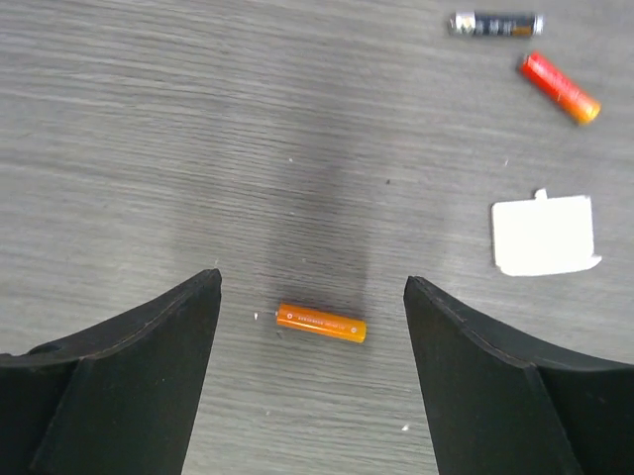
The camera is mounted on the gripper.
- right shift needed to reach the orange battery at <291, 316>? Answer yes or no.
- no
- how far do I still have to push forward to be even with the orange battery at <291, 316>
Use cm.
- 0.8 centimeters
